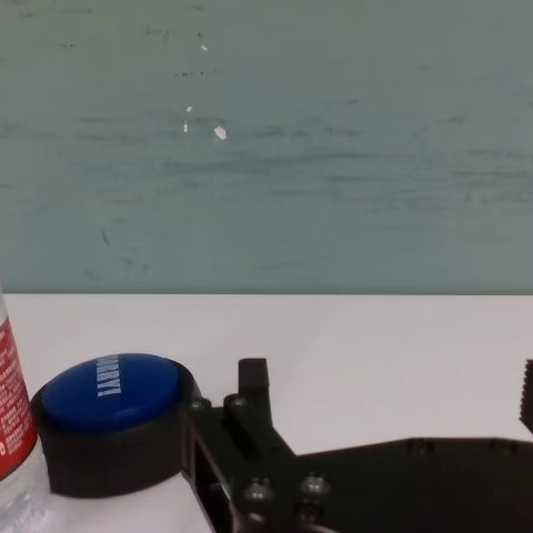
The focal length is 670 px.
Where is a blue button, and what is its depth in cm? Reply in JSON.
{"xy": [110, 393], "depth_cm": 30.3}
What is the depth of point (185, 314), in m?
0.49
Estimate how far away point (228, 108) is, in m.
0.48
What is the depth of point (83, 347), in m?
0.46
